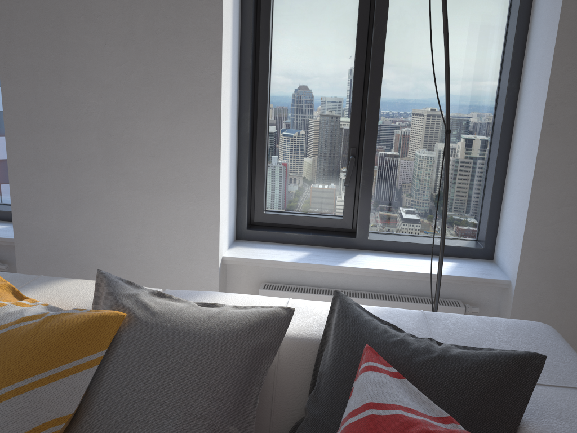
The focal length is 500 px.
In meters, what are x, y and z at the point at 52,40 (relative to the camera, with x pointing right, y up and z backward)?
(-1.01, 0.75, -2.14)

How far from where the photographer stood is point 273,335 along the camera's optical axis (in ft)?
4.12

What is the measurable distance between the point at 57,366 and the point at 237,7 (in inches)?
68.4

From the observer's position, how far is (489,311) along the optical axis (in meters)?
2.34

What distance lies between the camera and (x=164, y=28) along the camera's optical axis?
207 cm

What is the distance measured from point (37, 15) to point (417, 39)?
67.1 inches

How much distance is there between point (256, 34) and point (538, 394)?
2.00 meters

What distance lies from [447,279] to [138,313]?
1.48 meters

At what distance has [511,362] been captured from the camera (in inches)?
40.8

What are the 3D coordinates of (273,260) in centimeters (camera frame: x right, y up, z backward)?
(-7, -20, -232)

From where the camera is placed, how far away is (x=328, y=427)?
3.65ft

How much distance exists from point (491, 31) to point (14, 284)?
226cm

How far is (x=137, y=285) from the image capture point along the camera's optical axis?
1.34 m

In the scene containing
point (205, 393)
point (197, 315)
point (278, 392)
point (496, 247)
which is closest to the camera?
point (205, 393)

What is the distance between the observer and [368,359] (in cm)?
107

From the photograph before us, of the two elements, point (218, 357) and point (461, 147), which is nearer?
point (218, 357)

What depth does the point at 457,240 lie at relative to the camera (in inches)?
102

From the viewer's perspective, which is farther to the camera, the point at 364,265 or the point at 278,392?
the point at 364,265

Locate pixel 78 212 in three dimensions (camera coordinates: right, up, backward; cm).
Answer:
(-97, 2, -231)

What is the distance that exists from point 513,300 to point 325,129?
119 centimetres

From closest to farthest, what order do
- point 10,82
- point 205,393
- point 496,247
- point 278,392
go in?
1. point 205,393
2. point 278,392
3. point 10,82
4. point 496,247

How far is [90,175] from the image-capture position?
2260 millimetres
